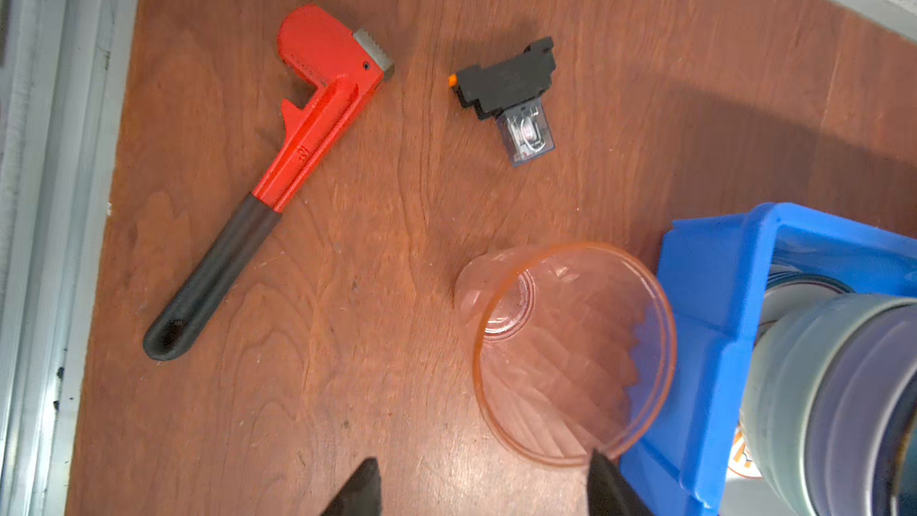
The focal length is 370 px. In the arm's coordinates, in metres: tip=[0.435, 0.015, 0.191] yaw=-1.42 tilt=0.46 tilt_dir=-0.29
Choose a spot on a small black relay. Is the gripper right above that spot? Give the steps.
Small black relay: at (508, 89)
Spot straight below the gripper: (432, 325)
Gap right in the image ≈ 0.049 m
Gap up in the image ≈ 0.152 m
Image right, in the arm's axes = (cos(yaw), sin(yaw)) = (cos(-1.42), sin(-1.42)) = (0.150, -0.989)
Image up, in the arm's axes = (-sin(yaw), cos(yaw)) = (0.989, 0.150)
Move = gap right × image right + gap up × image up = 0.049 × (0.150, -0.989) + 0.152 × (0.989, 0.150) = (0.158, -0.026) m
Goal = tip + move = (0.435, 0.015) + (0.158, -0.026) = (0.593, -0.011) m
Distance to move = √(0.158² + (-0.026)²) = 0.160 m
Lined up (within 0.02 m)? 0.160 ≥ 0.02, so no
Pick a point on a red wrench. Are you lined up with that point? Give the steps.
Red wrench: at (307, 111)
Spot straight below the gripper: (432, 325)
Gap right in the image ≈ -0.075 m
Gap up in the image ≈ 0.130 m
Image right, in the arm's axes = (cos(yaw), sin(yaw)) = (cos(-1.42), sin(-1.42)) = (0.150, -0.989)
Image up, in the arm's axes = (-sin(yaw), cos(yaw)) = (0.989, 0.150)
Move = gap right × image right + gap up × image up = -0.075 × (0.150, -0.989) + 0.130 × (0.989, 0.150) = (0.117, 0.094) m
Goal = tip + move = (0.435, 0.015) + (0.117, 0.094) = (0.552, 0.109) m
Distance to move = √(0.117² + 0.094²) = 0.150 m
Lined up (within 0.02 m)? 0.150 ≥ 0.02, so no
